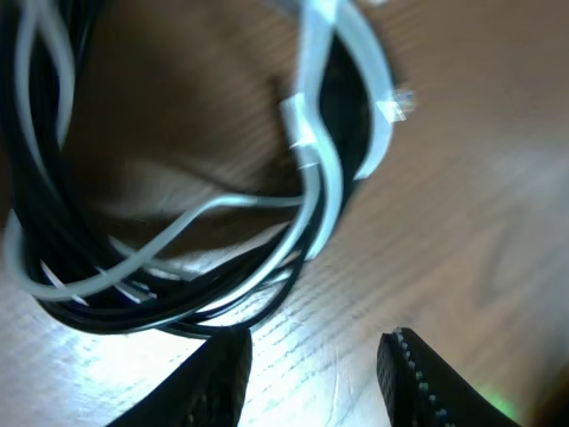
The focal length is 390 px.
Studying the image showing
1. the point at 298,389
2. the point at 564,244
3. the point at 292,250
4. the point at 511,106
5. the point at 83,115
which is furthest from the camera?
the point at 564,244

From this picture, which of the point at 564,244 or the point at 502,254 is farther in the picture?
the point at 564,244

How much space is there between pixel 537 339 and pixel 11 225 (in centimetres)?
31.6

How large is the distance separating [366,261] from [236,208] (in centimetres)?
7.0

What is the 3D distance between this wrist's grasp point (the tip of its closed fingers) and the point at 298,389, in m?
0.096

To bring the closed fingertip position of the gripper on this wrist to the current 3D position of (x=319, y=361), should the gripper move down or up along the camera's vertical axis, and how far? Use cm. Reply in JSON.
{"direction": "down", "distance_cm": 3.5}

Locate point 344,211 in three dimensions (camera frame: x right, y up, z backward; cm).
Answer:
(2.6, 0.1, -16.7)

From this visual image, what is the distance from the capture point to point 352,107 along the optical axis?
0.463 ft

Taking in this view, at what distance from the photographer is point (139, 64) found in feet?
0.402

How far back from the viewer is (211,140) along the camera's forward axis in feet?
0.449

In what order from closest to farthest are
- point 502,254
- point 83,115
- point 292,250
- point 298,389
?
point 83,115 → point 292,250 → point 298,389 → point 502,254

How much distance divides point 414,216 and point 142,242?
0.405 feet

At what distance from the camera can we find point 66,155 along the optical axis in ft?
0.393

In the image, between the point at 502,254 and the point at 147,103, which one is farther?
the point at 502,254

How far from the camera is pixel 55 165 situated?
0.108 m

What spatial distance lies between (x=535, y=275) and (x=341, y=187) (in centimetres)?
19.1

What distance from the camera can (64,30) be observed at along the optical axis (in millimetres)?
110

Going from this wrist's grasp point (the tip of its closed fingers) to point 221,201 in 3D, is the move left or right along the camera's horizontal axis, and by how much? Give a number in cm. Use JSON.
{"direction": "left", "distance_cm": 3.0}

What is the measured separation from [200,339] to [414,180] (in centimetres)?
11.8

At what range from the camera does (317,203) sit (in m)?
0.137

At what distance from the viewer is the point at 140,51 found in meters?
0.122

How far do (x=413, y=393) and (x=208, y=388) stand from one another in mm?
41

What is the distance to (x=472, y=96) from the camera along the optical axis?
18.6 centimetres

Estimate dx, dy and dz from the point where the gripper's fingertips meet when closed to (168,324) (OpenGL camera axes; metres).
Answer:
(-0.044, -0.002, -0.031)

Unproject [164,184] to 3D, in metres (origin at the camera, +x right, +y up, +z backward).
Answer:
(-0.040, 0.010, -0.133)

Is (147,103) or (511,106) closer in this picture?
(147,103)

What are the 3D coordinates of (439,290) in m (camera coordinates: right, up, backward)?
(0.085, -0.042, -0.206)
